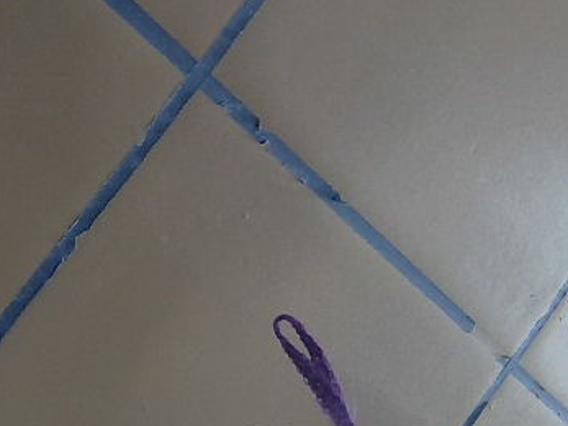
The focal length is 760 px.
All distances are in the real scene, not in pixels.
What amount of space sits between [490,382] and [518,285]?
8.5cm

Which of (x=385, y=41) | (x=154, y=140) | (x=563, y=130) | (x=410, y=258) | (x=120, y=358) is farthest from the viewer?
(x=563, y=130)

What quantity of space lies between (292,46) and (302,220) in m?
0.106

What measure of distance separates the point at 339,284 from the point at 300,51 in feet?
0.521

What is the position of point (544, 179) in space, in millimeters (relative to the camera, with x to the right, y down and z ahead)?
(193, -25, 581)

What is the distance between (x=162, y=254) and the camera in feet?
1.346

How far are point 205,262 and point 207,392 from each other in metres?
0.087

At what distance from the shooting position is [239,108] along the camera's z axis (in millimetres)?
406

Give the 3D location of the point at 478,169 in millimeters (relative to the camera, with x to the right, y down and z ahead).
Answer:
(134, -30, 534)

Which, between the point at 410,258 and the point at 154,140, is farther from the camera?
the point at 410,258

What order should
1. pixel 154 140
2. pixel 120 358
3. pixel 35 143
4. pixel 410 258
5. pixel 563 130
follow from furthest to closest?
pixel 563 130 > pixel 410 258 > pixel 120 358 > pixel 154 140 > pixel 35 143

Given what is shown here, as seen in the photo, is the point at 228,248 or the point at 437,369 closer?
the point at 228,248

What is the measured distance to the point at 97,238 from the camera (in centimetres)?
38.4

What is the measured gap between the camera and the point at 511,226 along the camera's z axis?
1.894 feet

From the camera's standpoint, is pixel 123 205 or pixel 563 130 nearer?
pixel 123 205

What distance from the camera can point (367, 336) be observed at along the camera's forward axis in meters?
0.530

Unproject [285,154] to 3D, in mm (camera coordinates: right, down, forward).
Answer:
(1, -33, 434)

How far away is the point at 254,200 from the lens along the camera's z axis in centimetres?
43.3

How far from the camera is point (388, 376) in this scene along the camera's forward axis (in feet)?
1.829

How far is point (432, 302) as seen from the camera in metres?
0.556

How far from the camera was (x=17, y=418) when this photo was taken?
394 millimetres

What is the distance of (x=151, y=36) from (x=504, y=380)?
435mm

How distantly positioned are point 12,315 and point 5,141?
9.0 centimetres
